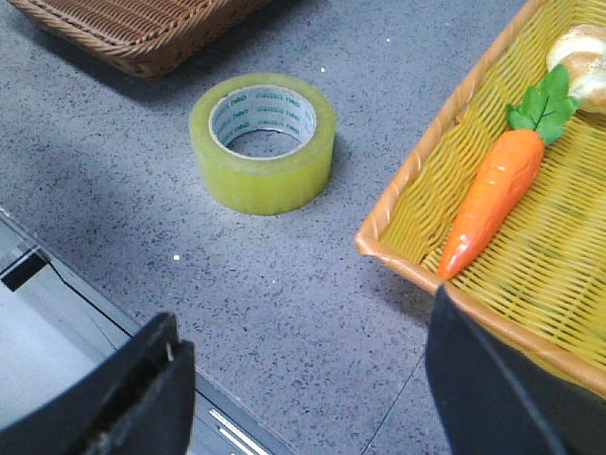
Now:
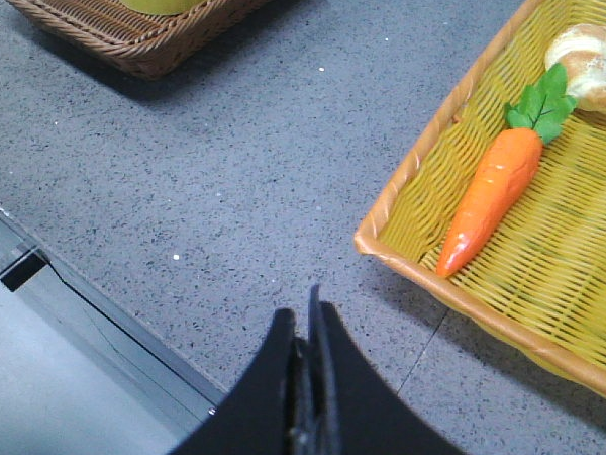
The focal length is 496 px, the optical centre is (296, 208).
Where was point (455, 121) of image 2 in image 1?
[456, 122]
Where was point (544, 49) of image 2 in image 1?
[546, 50]
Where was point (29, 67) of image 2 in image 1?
[30, 67]
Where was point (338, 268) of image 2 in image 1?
[339, 269]
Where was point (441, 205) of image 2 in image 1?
[443, 206]
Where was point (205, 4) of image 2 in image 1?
[206, 5]
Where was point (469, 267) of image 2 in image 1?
[470, 268]
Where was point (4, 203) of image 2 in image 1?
[4, 203]
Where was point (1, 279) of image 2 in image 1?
[2, 279]
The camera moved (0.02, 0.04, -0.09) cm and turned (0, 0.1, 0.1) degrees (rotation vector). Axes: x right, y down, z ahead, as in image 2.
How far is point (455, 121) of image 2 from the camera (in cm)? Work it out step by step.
Match in image 1: (456, 122)
Lens distortion: small
With the camera's turn undone = (456, 122) rotated by (0, -0.1, -0.1) degrees = (455, 122)
Shift in y = 122 − 121 = 1 px, too small to triangulate
Estimated depth ≈ 37.1 cm
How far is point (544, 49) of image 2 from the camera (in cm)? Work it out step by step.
Match in image 1: (546, 50)
Lens distortion: small
With the camera's turn undone = (546, 50) rotated by (0, -0.1, -0.1) degrees = (545, 50)
Shift in x = 545 − 544 = 1 px, too small to triangulate
Estimated depth ≈ 44.5 cm
